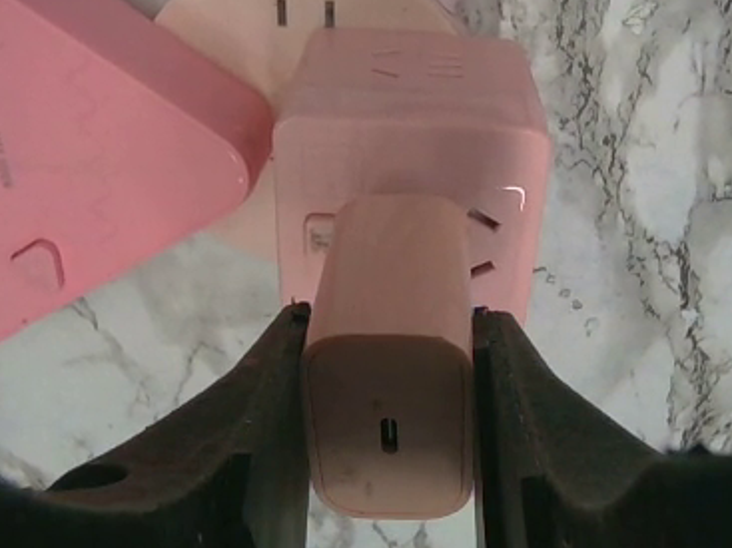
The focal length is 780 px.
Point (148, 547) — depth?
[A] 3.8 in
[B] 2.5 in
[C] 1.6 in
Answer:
[B] 2.5 in
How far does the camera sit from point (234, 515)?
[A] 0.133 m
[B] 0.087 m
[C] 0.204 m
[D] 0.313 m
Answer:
[B] 0.087 m
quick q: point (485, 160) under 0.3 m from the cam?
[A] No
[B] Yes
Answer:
[B] Yes
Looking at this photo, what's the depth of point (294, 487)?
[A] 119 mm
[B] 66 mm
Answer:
[A] 119 mm
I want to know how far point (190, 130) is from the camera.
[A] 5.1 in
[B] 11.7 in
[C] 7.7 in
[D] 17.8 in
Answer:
[C] 7.7 in
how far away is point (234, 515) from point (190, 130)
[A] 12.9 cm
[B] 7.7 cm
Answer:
[A] 12.9 cm
